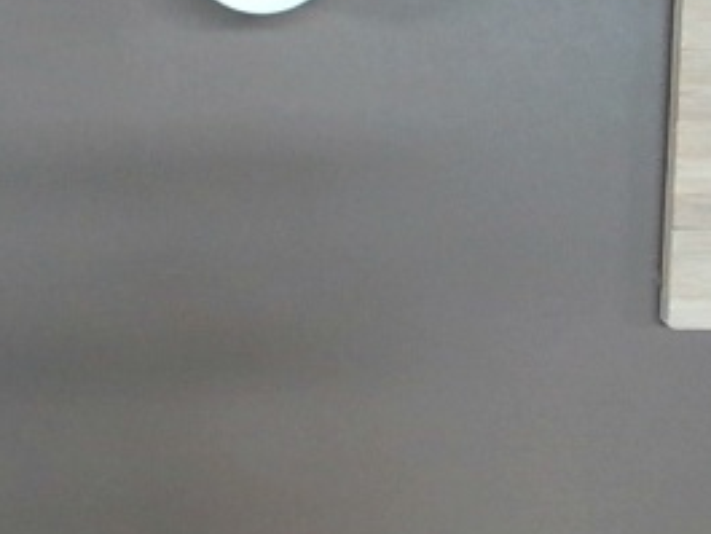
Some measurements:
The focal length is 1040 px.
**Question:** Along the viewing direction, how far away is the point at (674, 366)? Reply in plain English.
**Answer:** Roughly 22.7 inches.

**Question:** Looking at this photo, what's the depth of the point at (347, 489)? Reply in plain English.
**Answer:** That's 23.6 inches.

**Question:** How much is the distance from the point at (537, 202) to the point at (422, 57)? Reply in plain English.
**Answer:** Roughly 3.9 inches.

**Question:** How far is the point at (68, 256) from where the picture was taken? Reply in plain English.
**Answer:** 22.8 inches from the camera.

